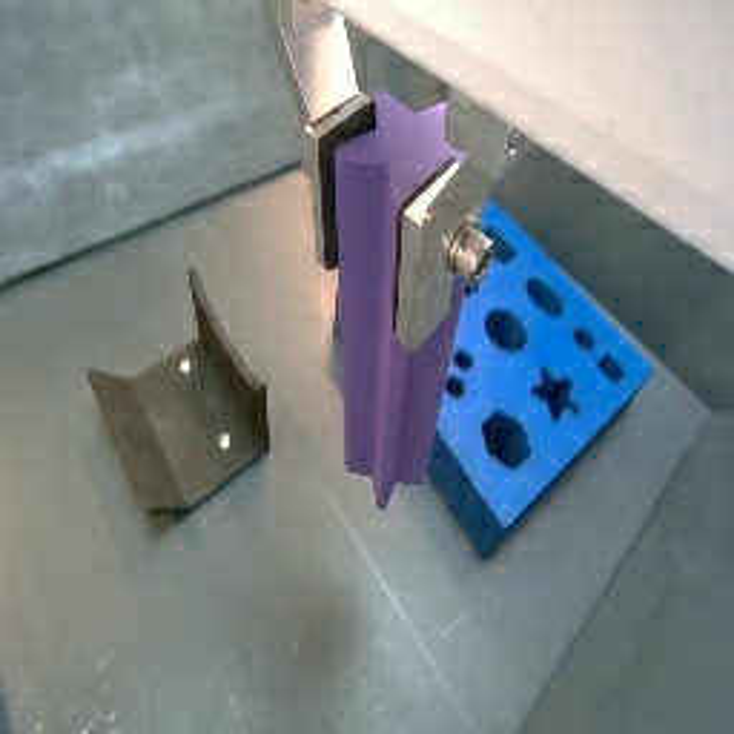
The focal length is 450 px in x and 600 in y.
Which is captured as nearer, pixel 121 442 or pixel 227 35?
pixel 121 442

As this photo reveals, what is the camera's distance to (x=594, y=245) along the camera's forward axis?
1.768 ft

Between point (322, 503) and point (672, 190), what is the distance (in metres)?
0.350

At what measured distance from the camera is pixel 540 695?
0.333 m

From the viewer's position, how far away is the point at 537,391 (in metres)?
0.413

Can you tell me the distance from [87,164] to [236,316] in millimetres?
212

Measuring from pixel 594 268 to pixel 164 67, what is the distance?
0.547 meters

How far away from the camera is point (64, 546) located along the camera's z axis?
34.4 centimetres

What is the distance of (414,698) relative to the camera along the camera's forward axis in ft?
1.058

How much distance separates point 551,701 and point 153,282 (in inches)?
18.47

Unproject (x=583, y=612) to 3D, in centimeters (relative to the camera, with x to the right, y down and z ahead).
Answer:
(18.6, 15.3, 36.7)

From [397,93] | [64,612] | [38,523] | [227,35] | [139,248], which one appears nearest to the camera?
[64,612]

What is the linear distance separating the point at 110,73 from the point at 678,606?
66.2 centimetres

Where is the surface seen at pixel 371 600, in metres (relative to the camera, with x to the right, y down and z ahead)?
(0.010, 0.138, 0.352)

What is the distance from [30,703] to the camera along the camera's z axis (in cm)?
29.4

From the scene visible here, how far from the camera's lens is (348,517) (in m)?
0.383

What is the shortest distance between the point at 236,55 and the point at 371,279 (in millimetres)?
520

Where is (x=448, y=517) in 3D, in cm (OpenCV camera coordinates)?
(7.9, 9.9, 39.2)

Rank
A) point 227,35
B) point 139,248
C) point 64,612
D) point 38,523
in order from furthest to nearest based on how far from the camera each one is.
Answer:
point 227,35 → point 139,248 → point 38,523 → point 64,612

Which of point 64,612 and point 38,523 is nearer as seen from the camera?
point 64,612

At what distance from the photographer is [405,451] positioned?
210mm

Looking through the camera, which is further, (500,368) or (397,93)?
(397,93)

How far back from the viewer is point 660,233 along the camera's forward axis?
485mm
